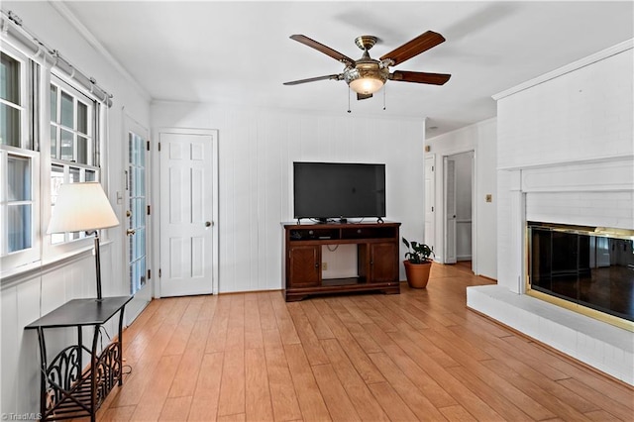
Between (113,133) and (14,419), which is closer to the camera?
(14,419)

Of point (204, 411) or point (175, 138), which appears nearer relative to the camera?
point (204, 411)

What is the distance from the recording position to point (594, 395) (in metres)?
2.17

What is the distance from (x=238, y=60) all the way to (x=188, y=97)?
1387 mm

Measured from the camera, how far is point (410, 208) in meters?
5.12

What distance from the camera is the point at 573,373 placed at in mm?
2443

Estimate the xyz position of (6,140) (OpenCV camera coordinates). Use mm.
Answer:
(-1583, -361, 1764)

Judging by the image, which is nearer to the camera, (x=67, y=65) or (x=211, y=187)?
(x=67, y=65)

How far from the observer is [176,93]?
3984mm

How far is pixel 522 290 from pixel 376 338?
181 centimetres

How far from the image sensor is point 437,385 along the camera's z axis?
228 centimetres

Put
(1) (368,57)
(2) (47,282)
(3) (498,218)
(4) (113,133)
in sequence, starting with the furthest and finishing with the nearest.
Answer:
(3) (498,218), (4) (113,133), (1) (368,57), (2) (47,282)

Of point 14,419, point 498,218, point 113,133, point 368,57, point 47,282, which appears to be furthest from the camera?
point 498,218

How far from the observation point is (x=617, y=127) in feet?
9.12

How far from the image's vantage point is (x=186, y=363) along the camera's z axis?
103 inches

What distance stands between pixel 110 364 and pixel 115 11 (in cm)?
227

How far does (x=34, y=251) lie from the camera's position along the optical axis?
6.26 ft

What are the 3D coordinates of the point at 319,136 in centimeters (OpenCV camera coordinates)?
(3, -103, 477)

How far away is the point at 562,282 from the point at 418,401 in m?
2.18

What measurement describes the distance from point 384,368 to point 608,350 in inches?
61.5

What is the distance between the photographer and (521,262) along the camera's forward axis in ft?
12.2

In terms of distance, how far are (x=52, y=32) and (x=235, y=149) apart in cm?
248

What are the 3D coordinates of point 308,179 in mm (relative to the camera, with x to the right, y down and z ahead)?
(-108, -400, 4438)
